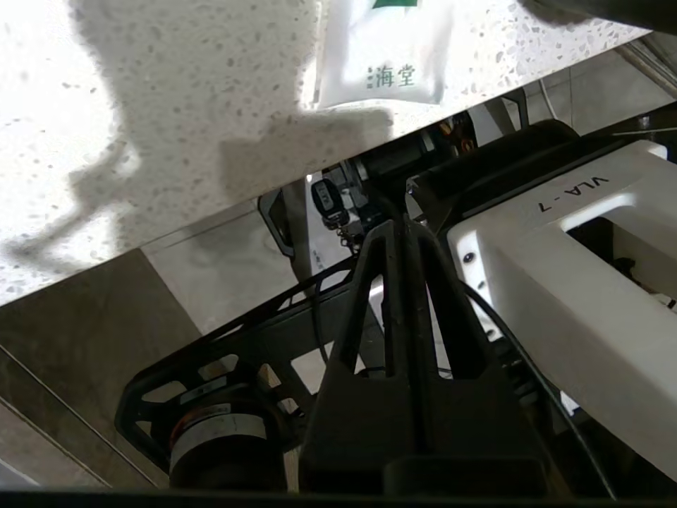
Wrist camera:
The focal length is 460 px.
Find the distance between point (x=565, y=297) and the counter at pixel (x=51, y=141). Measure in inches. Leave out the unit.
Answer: 11.3
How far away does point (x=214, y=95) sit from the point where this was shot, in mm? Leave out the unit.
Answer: 209
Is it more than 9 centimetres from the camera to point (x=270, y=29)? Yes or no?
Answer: yes
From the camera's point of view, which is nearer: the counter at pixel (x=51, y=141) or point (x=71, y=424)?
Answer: counter at pixel (x=51, y=141)
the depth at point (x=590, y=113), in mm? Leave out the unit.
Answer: 1298
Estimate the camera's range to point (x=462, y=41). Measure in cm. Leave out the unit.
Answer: 21.9
